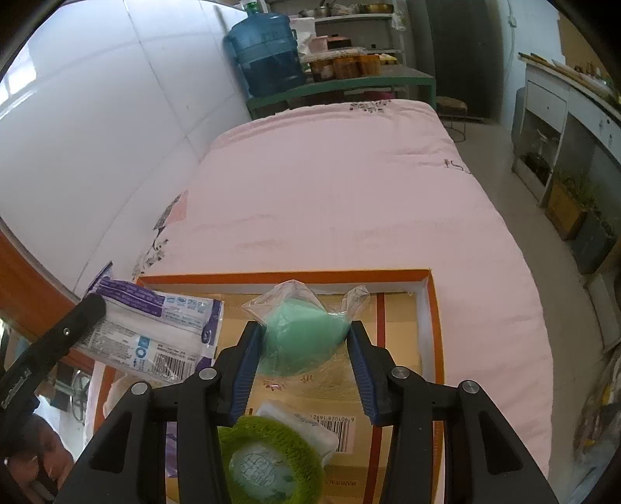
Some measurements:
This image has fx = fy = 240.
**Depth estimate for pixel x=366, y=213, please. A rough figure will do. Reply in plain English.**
10 in.

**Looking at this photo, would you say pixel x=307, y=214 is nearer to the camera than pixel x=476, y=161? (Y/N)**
Y.

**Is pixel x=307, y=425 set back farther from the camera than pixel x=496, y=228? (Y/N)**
N.

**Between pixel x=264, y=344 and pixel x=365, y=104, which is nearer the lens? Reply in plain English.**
Pixel x=264, y=344, I think.

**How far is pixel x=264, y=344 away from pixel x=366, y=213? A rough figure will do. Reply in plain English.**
Approximately 8 in.

